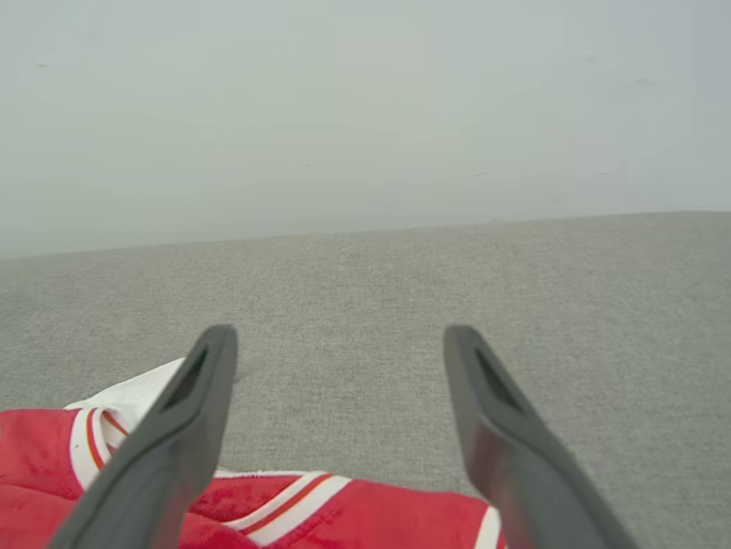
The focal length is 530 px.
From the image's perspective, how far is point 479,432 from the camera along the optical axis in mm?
86

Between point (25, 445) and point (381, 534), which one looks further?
point (25, 445)

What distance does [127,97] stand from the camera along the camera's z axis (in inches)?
23.38

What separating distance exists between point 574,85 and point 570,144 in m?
0.063

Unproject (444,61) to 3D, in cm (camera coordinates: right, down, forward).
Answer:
(8.2, -22.3, 56.7)

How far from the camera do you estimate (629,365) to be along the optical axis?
31.3 centimetres

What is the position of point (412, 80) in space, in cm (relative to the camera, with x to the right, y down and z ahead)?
(4.9, -20.7, 57.6)

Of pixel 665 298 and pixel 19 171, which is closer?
pixel 665 298

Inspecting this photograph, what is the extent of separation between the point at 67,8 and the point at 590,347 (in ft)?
1.983

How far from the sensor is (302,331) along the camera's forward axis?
360mm

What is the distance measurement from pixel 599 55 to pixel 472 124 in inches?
5.52

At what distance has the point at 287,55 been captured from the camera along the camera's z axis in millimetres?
566

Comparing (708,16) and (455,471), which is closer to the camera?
(455,471)

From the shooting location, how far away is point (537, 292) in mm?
380

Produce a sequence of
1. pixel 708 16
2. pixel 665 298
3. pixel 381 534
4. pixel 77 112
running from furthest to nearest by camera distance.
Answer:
pixel 77 112
pixel 708 16
pixel 665 298
pixel 381 534

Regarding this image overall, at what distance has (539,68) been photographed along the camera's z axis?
0.568 metres

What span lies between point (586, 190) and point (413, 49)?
0.856 feet

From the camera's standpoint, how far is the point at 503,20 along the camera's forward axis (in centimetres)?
54.5

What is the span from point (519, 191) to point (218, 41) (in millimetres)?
379

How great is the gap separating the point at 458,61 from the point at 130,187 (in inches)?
16.53

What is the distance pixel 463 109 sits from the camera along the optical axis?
0.591 metres

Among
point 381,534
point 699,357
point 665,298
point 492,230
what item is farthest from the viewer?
point 492,230

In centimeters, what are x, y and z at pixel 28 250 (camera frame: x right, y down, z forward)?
(-48.1, -3.6, 71.2)
